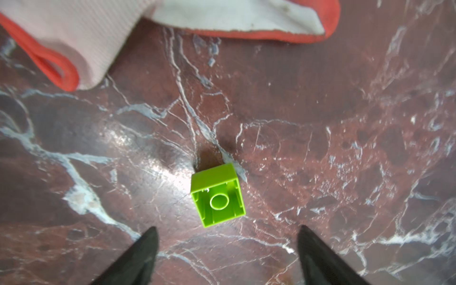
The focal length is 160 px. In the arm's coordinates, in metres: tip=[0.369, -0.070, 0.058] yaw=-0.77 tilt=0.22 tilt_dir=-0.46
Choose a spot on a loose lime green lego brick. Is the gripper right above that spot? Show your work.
Loose lime green lego brick: at (218, 195)
Where the gripper would land: (222, 206)
Gap right in the image ≈ -0.002 m
Gap up in the image ≈ 0.005 m
Image right, in the arm's axes = (cos(yaw), sin(yaw)) = (cos(-0.77), sin(-0.77)) = (0.718, -0.696)
Image up, in the arm's axes = (-sin(yaw), cos(yaw)) = (0.696, 0.718)
Move = gap right × image right + gap up × image up = -0.002 × (0.718, -0.696) + 0.005 × (0.696, 0.718) = (0.002, 0.005) m
New position = tip + move = (0.369, -0.070) + (0.002, 0.005) = (0.371, -0.065) m
Length of the move = √(0.002² + 0.005²) = 0.005 m
Lined up (within 0.02 m)? 0.005 < 0.02, so yes
